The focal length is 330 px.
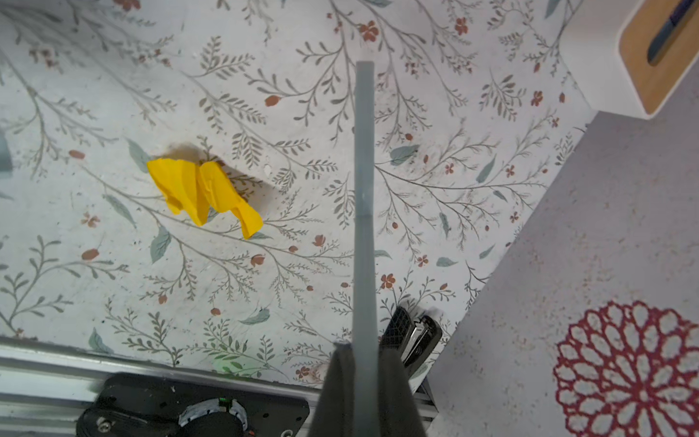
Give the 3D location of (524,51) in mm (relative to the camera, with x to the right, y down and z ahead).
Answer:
(179, -159, 307)

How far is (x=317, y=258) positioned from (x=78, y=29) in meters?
0.23

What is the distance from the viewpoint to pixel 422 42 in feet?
0.88

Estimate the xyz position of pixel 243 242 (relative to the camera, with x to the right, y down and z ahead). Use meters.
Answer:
(-0.090, 0.018, 0.289)

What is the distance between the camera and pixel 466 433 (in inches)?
18.05

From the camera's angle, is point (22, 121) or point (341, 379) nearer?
point (341, 379)

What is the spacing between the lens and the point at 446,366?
1.687 feet

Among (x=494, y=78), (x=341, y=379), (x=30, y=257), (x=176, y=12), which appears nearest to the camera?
(x=341, y=379)

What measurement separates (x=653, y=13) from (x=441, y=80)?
20.3cm

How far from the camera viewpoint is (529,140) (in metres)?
0.35

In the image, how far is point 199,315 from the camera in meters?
0.30

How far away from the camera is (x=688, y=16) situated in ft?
0.95

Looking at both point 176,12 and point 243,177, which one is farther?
point 243,177

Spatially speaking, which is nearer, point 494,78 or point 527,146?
point 494,78

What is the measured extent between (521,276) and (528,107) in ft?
0.77

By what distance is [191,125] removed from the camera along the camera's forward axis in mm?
238

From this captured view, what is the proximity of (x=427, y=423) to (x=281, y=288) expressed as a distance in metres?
0.34

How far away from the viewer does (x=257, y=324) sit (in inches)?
12.93

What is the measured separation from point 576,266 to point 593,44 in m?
0.26

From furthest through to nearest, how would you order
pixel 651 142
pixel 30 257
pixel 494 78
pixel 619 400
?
1. pixel 651 142
2. pixel 619 400
3. pixel 494 78
4. pixel 30 257

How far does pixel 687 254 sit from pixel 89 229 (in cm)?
55.1

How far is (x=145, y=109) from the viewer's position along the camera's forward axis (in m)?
0.23

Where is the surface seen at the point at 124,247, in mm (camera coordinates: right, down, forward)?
(-168, 19, 259)
